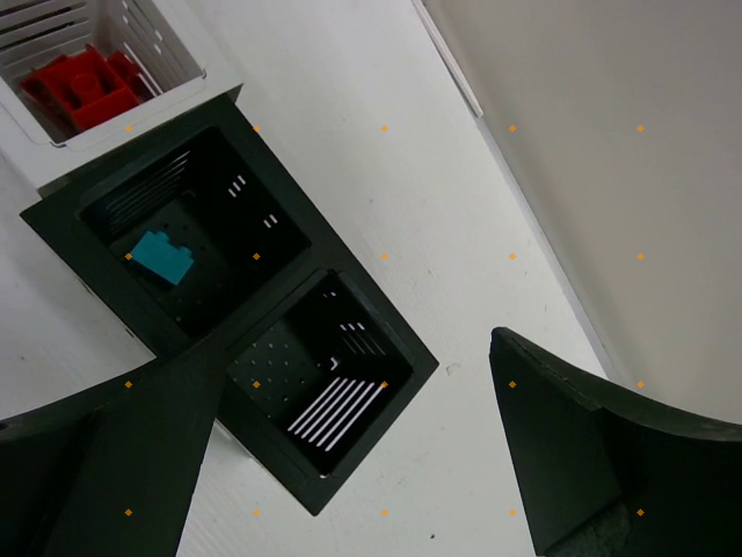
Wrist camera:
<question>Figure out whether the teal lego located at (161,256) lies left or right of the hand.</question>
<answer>left</answer>
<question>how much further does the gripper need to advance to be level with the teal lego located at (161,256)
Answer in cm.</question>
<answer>10.4</answer>
